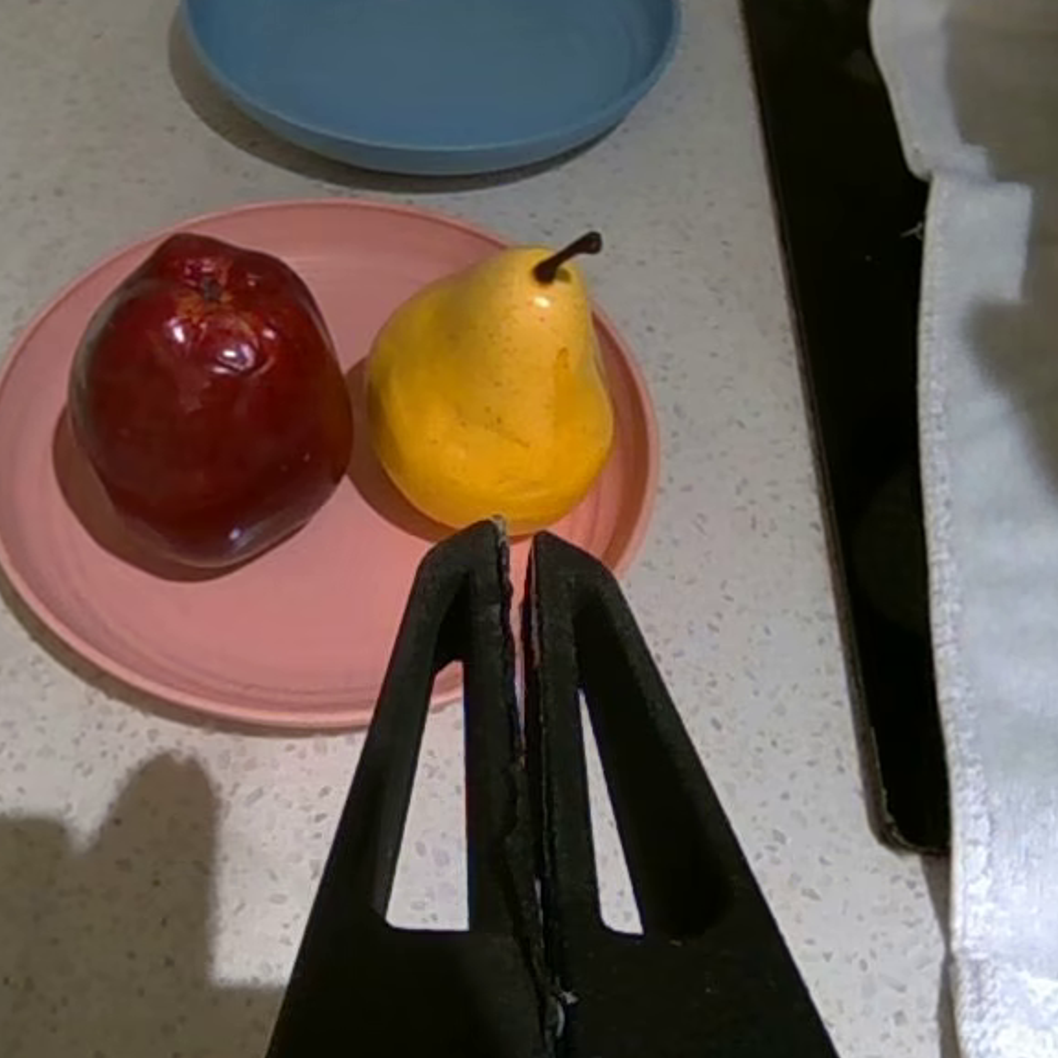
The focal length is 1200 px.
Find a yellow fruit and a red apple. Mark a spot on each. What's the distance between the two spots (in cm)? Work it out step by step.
Yellow fruit: at (483, 372), depth ≈ 30.6 cm
Red apple: at (212, 431), depth ≈ 29.1 cm
Gap across the image ≈ 6.9 cm
Depth gap = 30.6 - 29.1 = 1.5 cm
Straight-line distance = √(gap across the image² + depth gap²) = √(6.9² + 1.5²) = 7.1 cm
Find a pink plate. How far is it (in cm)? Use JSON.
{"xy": [254, 643], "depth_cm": 33.5}
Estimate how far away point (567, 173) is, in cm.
46.3
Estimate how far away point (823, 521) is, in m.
0.377
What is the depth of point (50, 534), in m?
0.345
